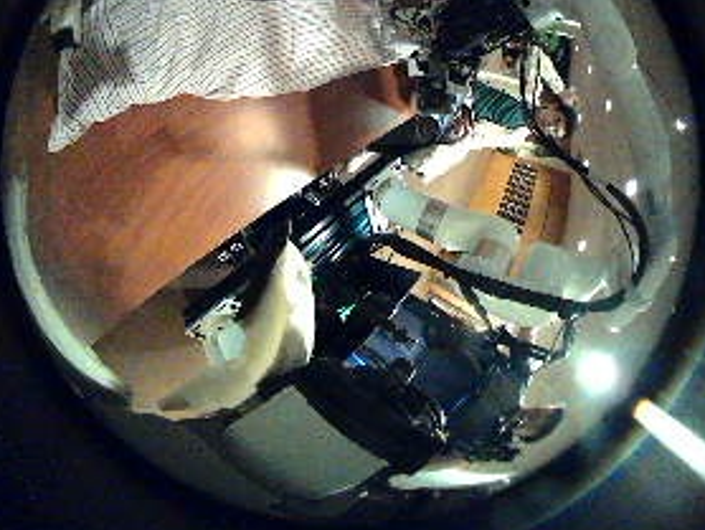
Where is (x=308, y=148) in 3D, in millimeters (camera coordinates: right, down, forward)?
(-56, -138, 201)

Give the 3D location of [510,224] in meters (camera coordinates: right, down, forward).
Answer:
(0.296, -0.045, 0.297)

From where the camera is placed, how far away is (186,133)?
0.108 m

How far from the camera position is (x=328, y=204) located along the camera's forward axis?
38.3cm

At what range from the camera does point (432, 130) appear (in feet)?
2.051

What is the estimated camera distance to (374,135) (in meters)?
0.257

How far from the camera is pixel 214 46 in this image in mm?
57

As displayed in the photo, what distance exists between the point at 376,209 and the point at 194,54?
44.3 centimetres

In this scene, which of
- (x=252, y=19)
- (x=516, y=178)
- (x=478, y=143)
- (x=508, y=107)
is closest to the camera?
(x=252, y=19)

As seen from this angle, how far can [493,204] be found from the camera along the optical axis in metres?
4.296

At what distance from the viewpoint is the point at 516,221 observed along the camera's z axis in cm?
399.7

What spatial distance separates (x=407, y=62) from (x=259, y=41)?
0.899 ft

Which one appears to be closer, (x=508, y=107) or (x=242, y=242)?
(x=242, y=242)

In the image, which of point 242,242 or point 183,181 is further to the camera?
point 242,242

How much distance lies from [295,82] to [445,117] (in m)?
0.776

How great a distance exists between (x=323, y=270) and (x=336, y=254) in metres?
0.046

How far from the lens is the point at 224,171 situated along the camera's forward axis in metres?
0.156

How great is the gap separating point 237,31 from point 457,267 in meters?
0.428

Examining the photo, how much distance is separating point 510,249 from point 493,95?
0.999 meters

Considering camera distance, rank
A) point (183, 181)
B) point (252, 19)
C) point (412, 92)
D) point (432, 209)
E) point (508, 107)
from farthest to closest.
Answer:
point (508, 107), point (432, 209), point (412, 92), point (183, 181), point (252, 19)

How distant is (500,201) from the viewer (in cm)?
420.6

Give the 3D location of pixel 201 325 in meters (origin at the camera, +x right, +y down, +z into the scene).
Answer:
(-0.270, 0.144, 0.316)

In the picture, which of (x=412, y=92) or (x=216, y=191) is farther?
(x=412, y=92)
